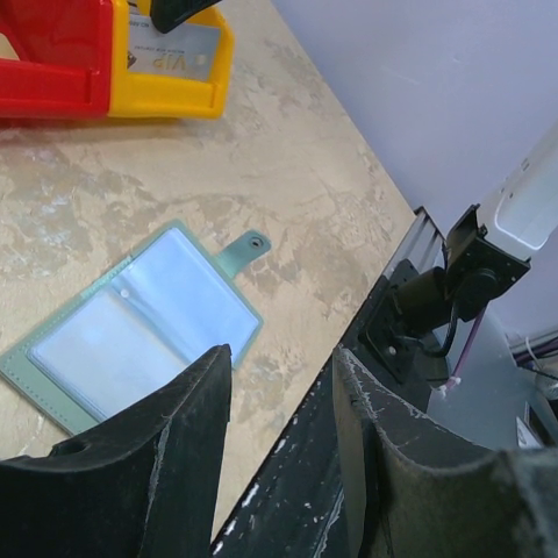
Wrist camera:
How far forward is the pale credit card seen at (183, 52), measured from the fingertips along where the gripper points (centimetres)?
Roughly 28 centimetres ahead of the tips.
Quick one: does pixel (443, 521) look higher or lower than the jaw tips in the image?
In the image, pixel (443, 521) appears lower than the jaw tips.
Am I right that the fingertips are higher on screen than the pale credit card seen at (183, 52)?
No.
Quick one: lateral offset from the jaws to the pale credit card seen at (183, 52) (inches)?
3 inches to the left.
